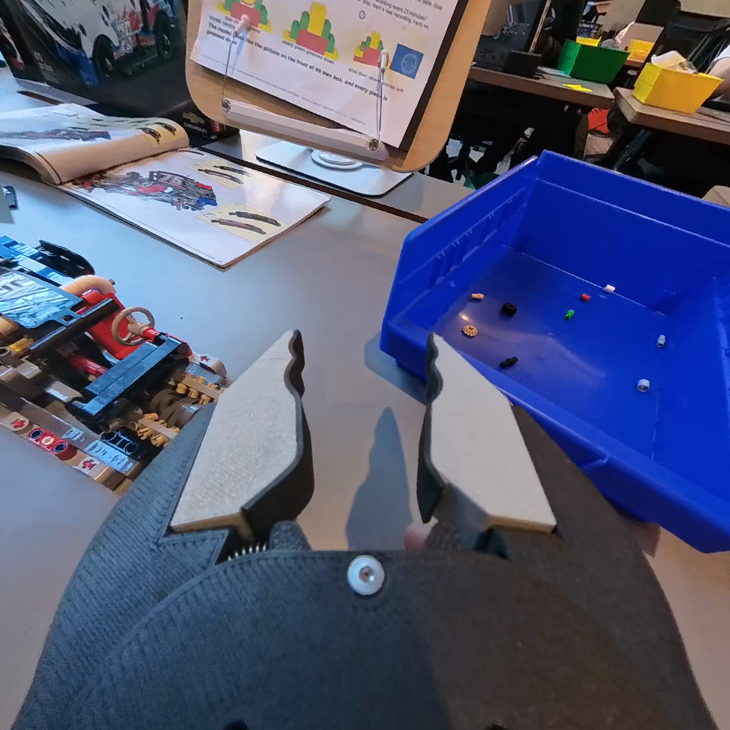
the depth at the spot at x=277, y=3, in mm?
344 mm
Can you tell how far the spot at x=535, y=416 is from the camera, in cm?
16.8 cm
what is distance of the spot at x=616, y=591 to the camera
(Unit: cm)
5.2 cm
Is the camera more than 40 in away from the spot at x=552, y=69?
yes
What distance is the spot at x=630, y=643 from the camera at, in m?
0.046 m
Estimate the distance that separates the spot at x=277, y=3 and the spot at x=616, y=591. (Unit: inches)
21.6 in
